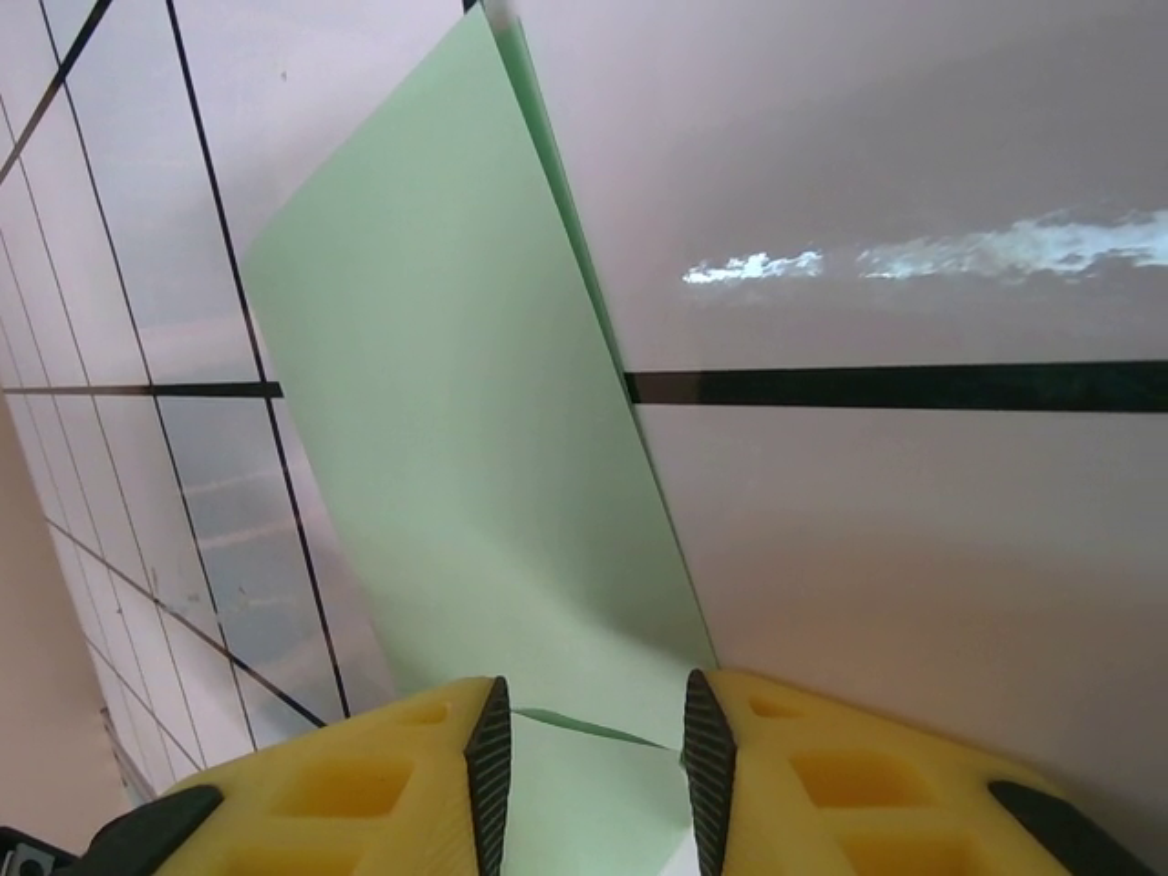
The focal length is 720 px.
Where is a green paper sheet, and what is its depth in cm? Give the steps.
Pixel: (420, 296)
Opposite edges: (357, 129), (574, 718)
Size in the image = sqrt((574 - 357)**2 + (718 - 129)**2) = 628 px
Actual size ~ 10.2 cm
Depth = focal length * actual size / size in the image = 720 * 10.2 / 628 = 11.7 cm
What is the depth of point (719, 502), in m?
0.08
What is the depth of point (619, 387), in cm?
9.1
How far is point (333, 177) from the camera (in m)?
0.13
